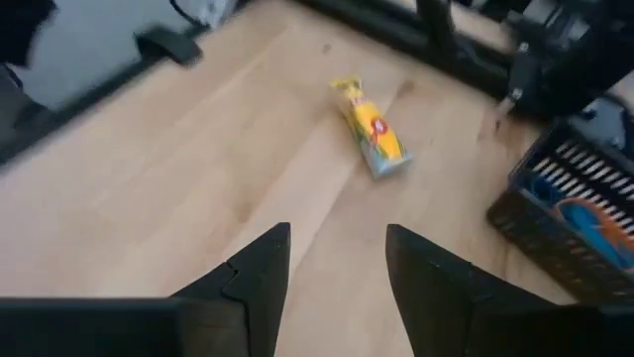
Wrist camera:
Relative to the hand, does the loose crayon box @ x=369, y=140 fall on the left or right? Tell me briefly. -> Confirmed: right.
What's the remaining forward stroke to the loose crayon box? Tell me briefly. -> Looks like 15.9 cm.
